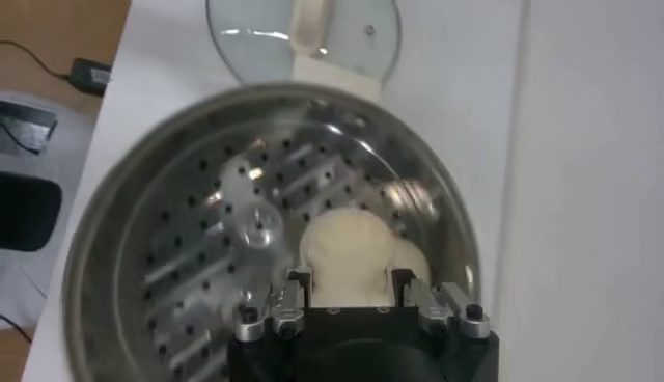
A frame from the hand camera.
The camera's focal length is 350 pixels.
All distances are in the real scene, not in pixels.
- point-to-point distance pixel column 279, row 115–pixel column 97, row 307: 202 mm
- perforated tray position in the image: column 219, row 258
- pixel column 475, row 322 / pixel column 376, row 48 distance: 464 mm
